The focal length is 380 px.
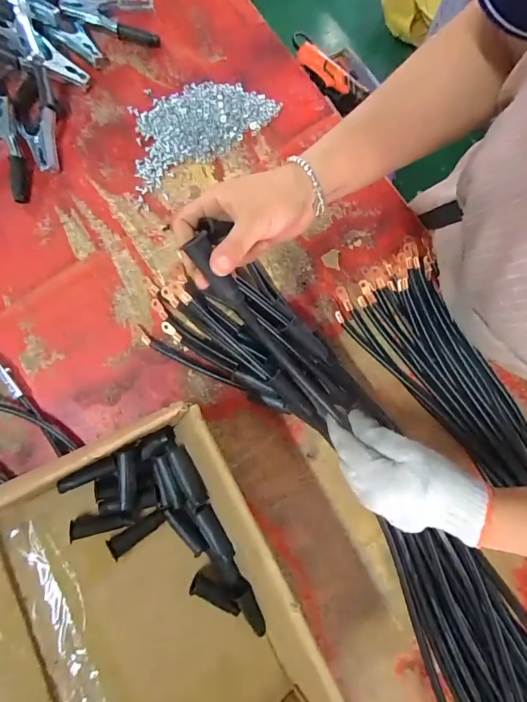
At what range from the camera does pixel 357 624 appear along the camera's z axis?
1.558ft

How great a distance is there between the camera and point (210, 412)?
50.4cm

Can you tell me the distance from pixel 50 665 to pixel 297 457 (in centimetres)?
32.4

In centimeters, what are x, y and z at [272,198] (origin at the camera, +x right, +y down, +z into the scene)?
(0.7, -12.2, 29.1)

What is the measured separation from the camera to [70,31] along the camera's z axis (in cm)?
57.7

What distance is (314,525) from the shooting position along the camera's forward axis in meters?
0.49

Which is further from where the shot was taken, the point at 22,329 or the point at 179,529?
the point at 22,329

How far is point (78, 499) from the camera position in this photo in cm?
43.5

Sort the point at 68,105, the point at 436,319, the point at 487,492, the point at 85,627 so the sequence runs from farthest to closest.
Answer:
the point at 68,105 → the point at 436,319 → the point at 85,627 → the point at 487,492

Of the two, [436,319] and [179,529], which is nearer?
[179,529]

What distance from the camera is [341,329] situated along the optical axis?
518mm

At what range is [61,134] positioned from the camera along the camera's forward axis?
1.836ft

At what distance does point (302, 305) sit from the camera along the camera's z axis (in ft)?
1.73

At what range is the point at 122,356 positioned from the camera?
515 mm

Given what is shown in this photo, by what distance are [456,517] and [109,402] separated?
41.6 cm

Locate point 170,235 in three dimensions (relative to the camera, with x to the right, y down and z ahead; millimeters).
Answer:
(-132, -170, 540)

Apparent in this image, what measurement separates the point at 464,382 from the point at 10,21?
0.80 metres

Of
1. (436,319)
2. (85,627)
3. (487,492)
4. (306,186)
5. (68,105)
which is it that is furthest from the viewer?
(68,105)

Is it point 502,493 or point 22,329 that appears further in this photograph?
point 22,329

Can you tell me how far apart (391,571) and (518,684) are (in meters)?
0.18

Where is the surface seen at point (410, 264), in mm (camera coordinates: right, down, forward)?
(196, -119, 499)

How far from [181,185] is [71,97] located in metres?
0.23

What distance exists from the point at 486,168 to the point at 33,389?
1.818ft
